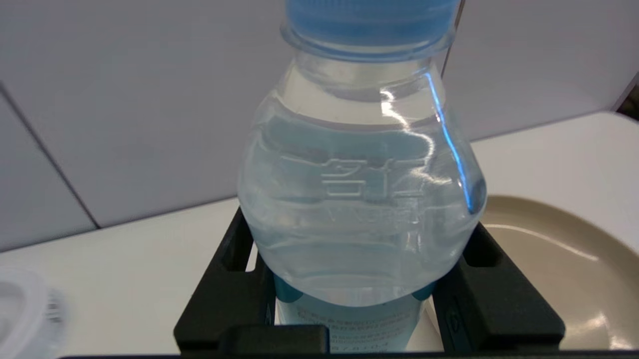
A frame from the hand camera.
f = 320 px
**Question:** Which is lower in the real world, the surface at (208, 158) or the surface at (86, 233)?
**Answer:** the surface at (86, 233)

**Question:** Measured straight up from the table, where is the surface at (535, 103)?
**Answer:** 2.2 inches

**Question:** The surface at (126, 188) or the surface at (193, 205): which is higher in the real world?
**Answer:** the surface at (126, 188)

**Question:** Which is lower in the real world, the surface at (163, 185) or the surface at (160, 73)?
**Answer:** the surface at (163, 185)

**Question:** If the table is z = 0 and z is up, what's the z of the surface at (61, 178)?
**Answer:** 3.1 inches

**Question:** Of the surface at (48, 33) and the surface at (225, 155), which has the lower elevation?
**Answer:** the surface at (225, 155)

